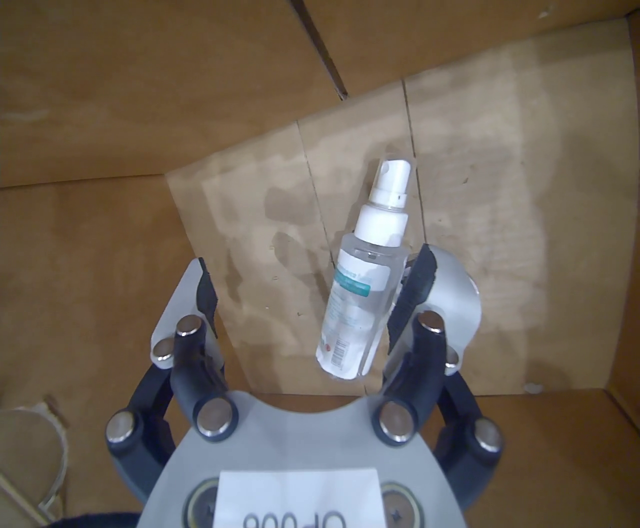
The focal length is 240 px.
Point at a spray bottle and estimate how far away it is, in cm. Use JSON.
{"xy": [372, 257], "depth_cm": 11.6}
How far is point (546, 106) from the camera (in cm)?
10.6
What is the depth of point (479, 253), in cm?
13.9
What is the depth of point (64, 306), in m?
0.114
